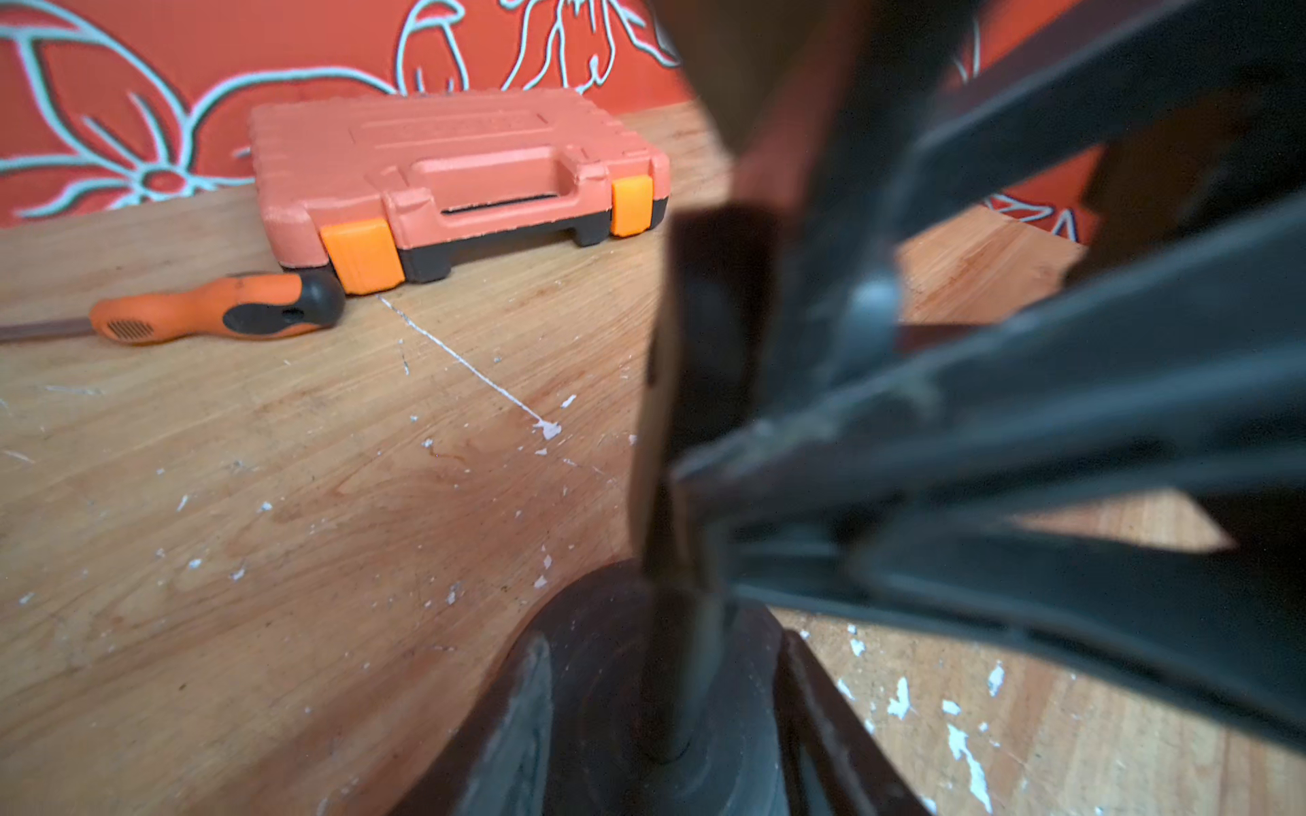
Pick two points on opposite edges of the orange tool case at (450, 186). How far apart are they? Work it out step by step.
Physical size ≈ 26.1 cm
Edge pixels: (259, 204), (669, 167)
Apparent size = √((669 - 259)² + (204 - 167)²) = 412 px
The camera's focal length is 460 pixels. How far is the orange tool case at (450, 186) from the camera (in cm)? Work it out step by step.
Distance from the camera = focal length × physical size / apparent size = 460 × 26.1 / 412 = 29.1 cm
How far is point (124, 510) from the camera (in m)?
0.186
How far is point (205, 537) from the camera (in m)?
0.182
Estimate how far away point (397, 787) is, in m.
0.138
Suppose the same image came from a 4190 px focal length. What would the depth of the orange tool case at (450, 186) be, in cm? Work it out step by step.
Distance from the camera = focal length × physical size / apparent size = 4190 × 26.1 / 412 = 265.4 cm
